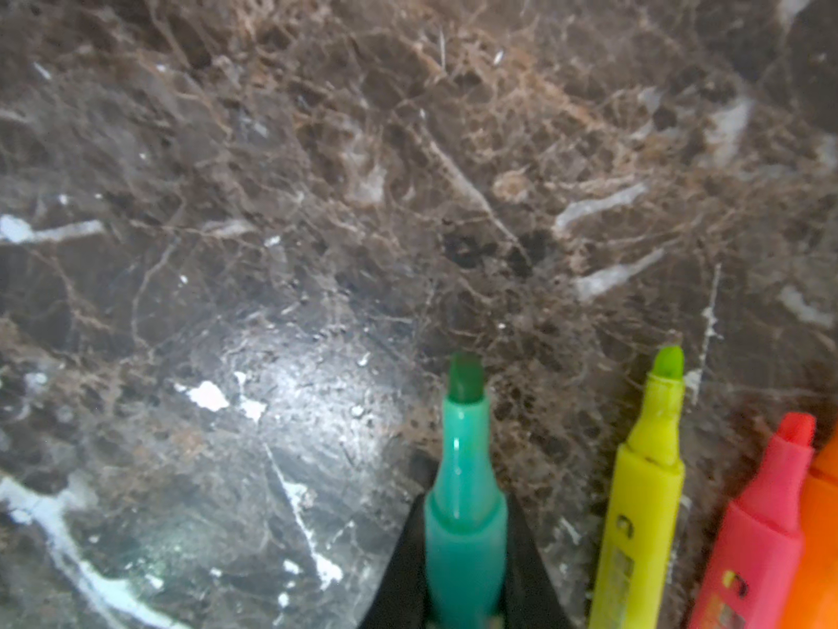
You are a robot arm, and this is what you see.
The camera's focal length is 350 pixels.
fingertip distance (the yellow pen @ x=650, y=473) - 4.7 cm
